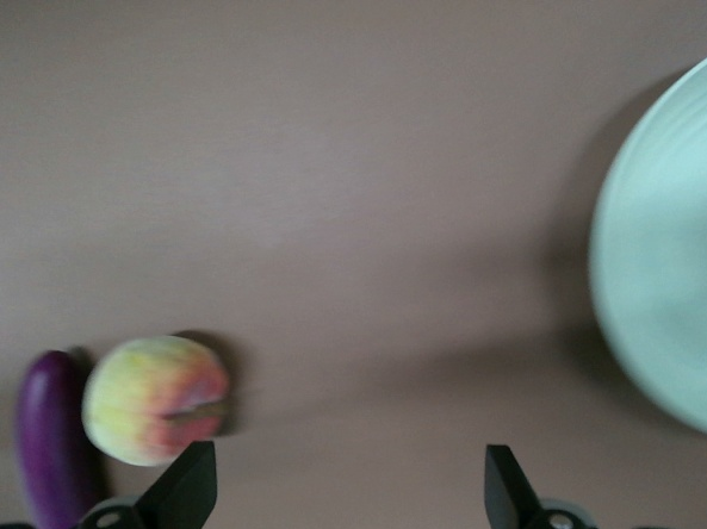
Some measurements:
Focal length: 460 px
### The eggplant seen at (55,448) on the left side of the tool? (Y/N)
Y.

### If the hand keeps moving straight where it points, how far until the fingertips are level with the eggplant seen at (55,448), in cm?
14.4 centimetres.

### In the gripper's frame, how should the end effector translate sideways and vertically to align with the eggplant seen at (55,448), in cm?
Left by 21.3 centimetres, then down by 6.8 centimetres.

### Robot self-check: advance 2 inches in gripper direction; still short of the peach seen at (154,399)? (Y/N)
Y.

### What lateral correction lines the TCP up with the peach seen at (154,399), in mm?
Left by 118 millimetres.

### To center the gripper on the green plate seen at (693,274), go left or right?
Right.

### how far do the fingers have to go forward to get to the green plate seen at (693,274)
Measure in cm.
11.0 centimetres.

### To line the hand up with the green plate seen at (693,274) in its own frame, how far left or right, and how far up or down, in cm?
Right by 19.3 centimetres, then up by 5.5 centimetres.

